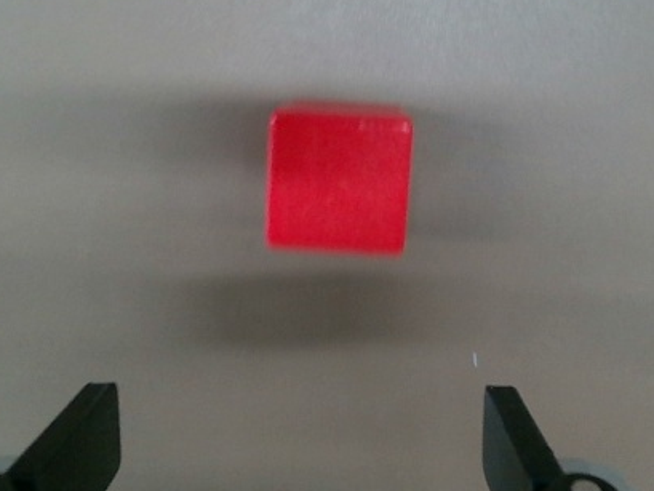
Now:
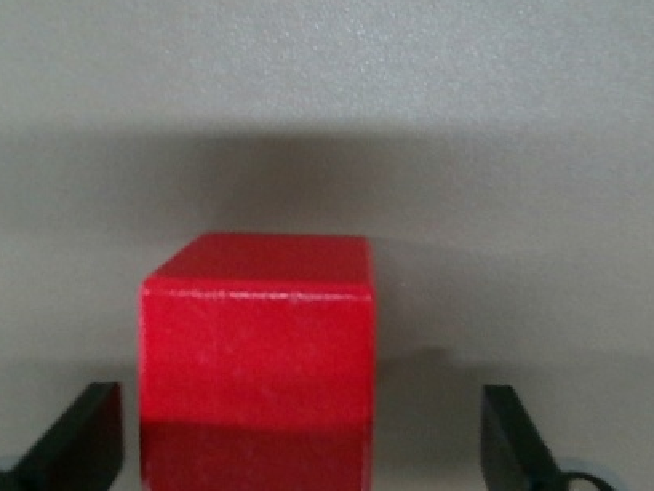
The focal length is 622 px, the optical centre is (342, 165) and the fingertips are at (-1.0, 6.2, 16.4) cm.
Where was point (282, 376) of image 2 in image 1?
[354, 174]
